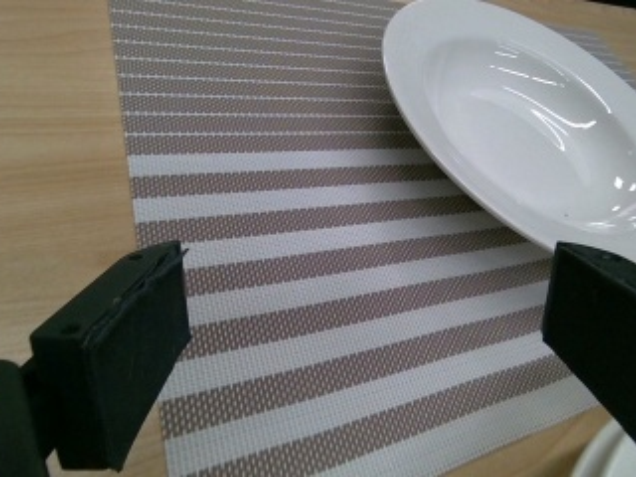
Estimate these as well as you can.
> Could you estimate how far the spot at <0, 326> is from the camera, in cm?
Estimated at 14 centimeters.
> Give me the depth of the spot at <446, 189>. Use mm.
It's roughly 232 millimeters from the lens.
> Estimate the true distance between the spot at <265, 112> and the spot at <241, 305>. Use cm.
I get 11 centimeters.
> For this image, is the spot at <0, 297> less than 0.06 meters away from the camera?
no
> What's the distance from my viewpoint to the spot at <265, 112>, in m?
0.22 meters from the camera.
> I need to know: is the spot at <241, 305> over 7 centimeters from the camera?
yes
